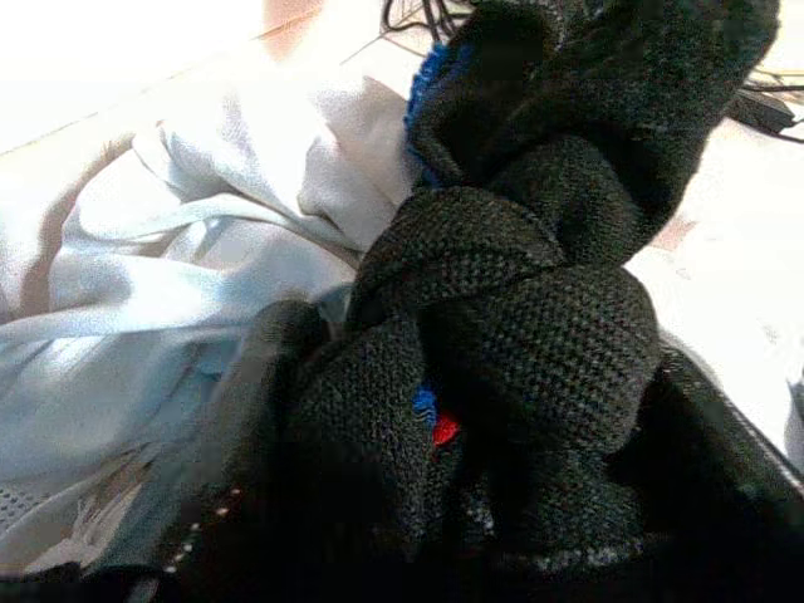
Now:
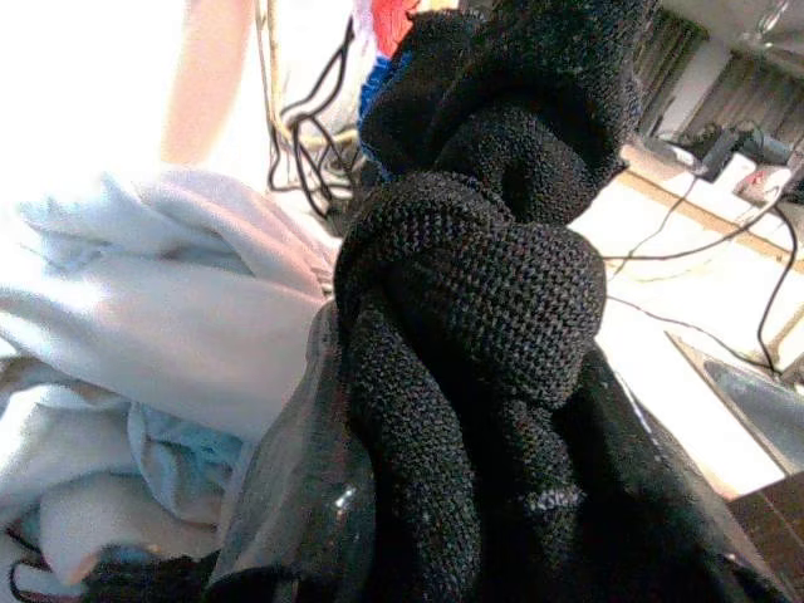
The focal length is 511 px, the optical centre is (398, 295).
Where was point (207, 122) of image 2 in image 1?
out of view
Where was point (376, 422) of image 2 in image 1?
on the gripper
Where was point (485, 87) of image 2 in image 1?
on the gripper
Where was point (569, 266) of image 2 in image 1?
on the gripper
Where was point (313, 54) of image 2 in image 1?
out of view
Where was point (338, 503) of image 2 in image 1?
moved
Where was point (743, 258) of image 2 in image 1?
out of view
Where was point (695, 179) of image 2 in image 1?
out of view
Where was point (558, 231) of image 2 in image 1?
on the gripper
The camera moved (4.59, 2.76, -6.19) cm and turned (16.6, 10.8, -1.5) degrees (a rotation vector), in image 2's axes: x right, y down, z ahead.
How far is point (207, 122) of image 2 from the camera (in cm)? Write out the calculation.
Same point in image 1: out of view, so can't triangulate
Depth by eye ≈ 38.3 cm
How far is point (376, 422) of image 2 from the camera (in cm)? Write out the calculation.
Same point in image 1: it moves with the camera, so can't triangulate
Depth by eye ≈ 6.0 cm
